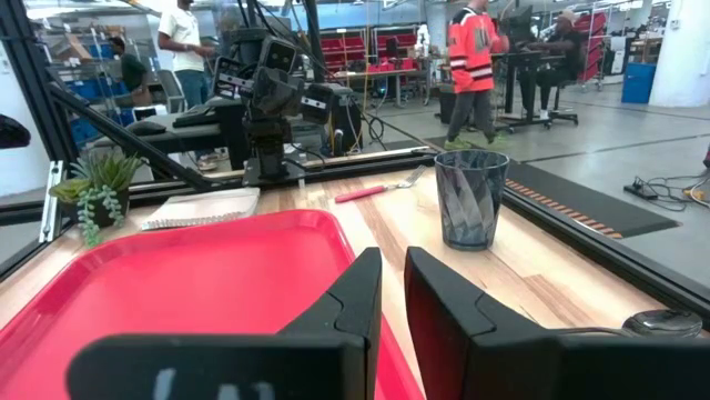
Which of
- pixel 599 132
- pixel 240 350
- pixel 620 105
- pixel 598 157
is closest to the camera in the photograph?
pixel 240 350

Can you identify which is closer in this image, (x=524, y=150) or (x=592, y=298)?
(x=592, y=298)

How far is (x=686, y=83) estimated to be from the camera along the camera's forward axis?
4.446m

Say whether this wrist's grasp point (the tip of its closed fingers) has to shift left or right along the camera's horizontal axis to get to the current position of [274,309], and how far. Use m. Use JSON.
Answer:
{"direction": "left", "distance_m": 0.100}

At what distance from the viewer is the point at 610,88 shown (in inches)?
208.32

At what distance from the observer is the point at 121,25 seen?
4197 mm

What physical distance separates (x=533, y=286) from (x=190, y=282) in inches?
15.62

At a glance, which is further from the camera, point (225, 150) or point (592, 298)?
point (225, 150)

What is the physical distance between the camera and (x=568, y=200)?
2.665 metres

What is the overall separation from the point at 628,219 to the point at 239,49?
2.646 metres

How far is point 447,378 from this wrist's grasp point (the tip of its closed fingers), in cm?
4.3

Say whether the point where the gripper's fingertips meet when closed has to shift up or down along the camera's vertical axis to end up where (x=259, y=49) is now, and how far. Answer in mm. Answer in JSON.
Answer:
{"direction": "up", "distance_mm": 274}

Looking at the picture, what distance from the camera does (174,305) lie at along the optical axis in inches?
15.58

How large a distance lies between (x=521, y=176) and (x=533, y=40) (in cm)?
213.2

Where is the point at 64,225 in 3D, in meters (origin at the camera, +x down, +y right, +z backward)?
(0.038, -0.523, -0.628)

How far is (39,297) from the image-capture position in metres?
0.395

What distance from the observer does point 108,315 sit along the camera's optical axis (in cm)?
38.8

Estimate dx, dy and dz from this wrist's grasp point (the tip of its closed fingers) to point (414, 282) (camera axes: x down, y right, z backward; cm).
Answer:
(0.2, 0.3, 1.9)

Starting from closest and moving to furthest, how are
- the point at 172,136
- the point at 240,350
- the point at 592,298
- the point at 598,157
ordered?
the point at 240,350 < the point at 592,298 < the point at 172,136 < the point at 598,157

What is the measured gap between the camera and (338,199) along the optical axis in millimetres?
651

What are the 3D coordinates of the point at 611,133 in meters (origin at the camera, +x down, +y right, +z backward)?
(-0.803, 2.910, -4.106)

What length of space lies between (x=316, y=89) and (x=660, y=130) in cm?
500.0

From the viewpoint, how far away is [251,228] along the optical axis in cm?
55.6

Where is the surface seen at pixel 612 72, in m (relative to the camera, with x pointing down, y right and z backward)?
(-1.874, 3.629, -5.094)

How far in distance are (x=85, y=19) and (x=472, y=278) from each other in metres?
5.340

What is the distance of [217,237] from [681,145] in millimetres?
4718
